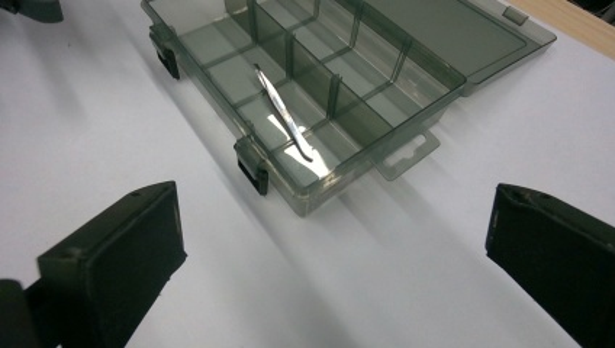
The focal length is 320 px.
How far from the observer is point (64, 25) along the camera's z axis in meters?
0.263

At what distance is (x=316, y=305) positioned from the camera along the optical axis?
0.538ft

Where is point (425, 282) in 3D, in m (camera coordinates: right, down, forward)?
(0.065, 0.059, 0.172)

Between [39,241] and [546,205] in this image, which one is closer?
[546,205]

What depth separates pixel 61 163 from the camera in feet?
0.653

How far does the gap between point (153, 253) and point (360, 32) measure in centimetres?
22.8

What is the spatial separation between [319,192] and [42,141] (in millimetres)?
190

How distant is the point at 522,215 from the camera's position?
7.8 centimetres

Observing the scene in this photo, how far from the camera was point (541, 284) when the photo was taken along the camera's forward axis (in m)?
0.075

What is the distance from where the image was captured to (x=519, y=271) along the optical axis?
0.265ft

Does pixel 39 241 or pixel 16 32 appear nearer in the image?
pixel 39 241

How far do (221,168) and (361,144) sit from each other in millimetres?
92

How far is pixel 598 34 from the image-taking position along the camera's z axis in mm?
320

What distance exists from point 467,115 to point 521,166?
0.050 m

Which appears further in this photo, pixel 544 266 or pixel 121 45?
pixel 121 45

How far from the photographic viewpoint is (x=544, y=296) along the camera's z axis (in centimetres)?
7.4

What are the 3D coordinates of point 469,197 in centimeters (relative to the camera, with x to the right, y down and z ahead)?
(10.2, 1.5, 19.8)

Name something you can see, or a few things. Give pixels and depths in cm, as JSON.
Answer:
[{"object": "tweezers", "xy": [285, 113], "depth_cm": 22.1}, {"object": "black latch", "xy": [250, 168], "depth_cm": 17.2}, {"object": "box", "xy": [327, 87], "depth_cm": 20.4}]
